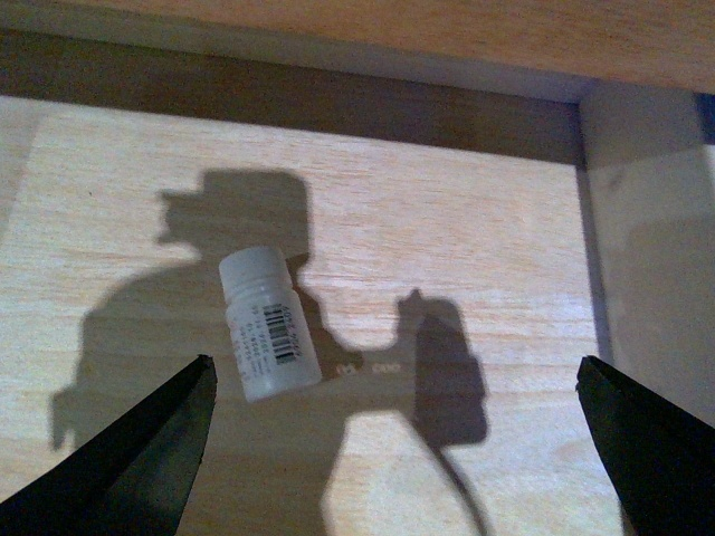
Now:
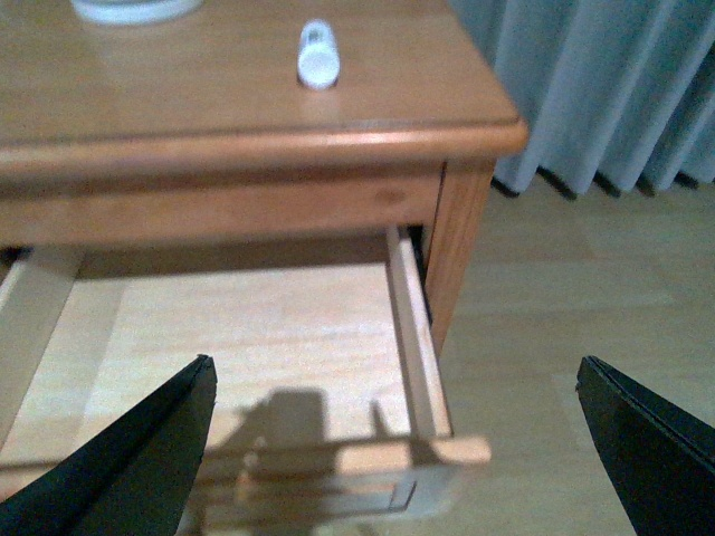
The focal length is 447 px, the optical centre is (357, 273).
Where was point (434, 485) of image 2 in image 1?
out of view
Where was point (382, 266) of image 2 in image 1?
[571, 174]
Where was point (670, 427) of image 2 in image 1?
on the gripper
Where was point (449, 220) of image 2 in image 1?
out of view
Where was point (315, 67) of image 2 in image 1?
out of view
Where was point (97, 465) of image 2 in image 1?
on the gripper
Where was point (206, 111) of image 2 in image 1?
out of view
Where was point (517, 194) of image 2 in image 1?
hidden
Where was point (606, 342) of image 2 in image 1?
out of view
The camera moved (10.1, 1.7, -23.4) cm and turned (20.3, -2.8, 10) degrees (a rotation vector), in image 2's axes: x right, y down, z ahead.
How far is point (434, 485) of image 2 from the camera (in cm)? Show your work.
In image 1: out of view, so can't triangulate
Depth ≈ 28.1 cm
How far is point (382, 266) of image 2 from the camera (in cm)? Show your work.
In image 1: (571, 174)
Lens distortion: small
Corrected for the turn = (571, 174) rotated by (-20.3, 2.8, -10) degrees = (585, 296)
Shift in x = 585 − 382 = 203 px
Pixels from centre = 585 − 357 = 228 px
Depth = (focal length × move right − pixels from centre × move ahead) / shift = (447 × 10.1 − 228 × (-23.4)) / 203 = (4514.7 − (-5335.2)) / 203 = 9849.9 / 203 = 48.5 cm
